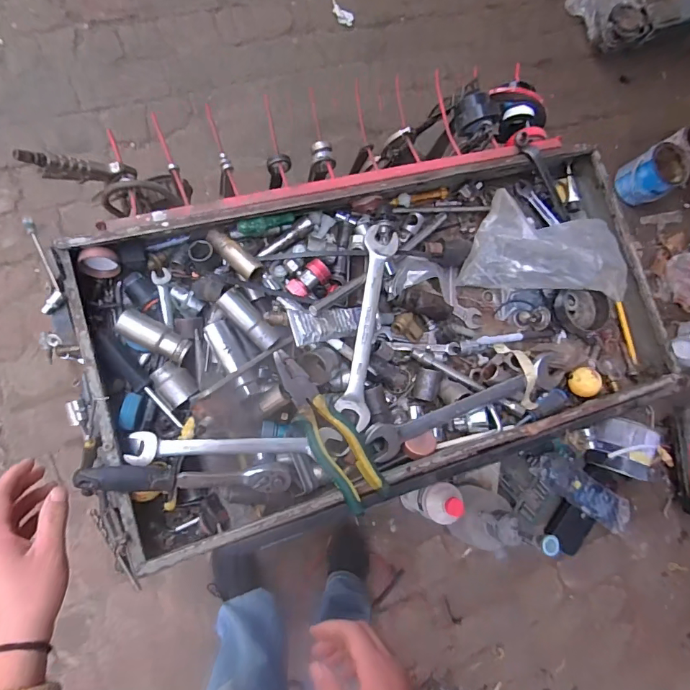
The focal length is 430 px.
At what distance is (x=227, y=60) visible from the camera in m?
1.230

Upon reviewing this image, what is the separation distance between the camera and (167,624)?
105.8cm

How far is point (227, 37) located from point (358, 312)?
1.179 m

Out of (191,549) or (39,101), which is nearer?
(191,549)

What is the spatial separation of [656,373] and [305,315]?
48.9 cm

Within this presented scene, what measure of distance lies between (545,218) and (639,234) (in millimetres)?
1124

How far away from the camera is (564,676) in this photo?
1257 millimetres

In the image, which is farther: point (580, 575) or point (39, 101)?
point (580, 575)

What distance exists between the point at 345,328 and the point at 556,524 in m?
1.131

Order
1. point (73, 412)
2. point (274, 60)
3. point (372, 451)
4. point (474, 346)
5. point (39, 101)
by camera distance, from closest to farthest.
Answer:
point (73, 412) → point (372, 451) → point (474, 346) → point (39, 101) → point (274, 60)

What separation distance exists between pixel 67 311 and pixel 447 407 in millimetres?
426

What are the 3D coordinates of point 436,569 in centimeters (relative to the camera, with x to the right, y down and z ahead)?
(25.2, 61.4, 118.7)

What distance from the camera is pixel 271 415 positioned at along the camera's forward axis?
491 mm

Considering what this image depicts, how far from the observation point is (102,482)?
40.1 cm

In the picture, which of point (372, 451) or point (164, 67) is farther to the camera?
point (164, 67)

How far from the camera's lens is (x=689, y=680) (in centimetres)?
134.0

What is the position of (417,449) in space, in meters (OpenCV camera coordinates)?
(0.085, 0.122, 0.506)

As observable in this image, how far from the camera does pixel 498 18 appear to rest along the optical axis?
1410 millimetres

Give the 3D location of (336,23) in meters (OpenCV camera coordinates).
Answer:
(-0.025, -0.984, 1.326)

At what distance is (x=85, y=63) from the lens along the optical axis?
1163mm

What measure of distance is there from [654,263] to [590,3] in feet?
2.858

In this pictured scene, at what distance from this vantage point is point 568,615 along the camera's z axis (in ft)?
4.214

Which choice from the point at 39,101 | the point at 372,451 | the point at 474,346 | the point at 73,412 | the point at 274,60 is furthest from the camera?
the point at 274,60
